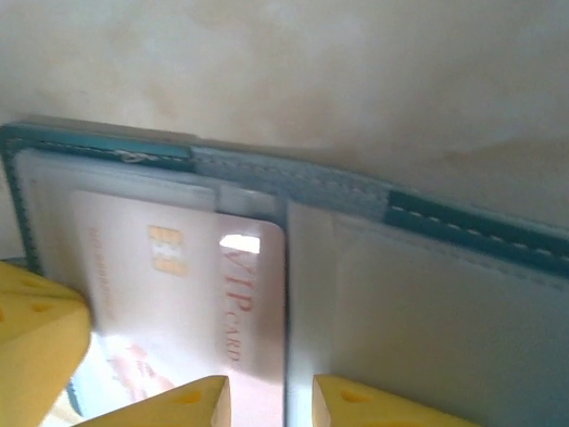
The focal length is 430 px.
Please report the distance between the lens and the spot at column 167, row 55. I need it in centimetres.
8.5

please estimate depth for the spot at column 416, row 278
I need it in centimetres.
8.2

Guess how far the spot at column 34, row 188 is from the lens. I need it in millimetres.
108

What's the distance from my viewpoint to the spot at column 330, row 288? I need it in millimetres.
89

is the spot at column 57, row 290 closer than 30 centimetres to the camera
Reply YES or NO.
YES

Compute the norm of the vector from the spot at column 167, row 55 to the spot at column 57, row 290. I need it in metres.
0.069

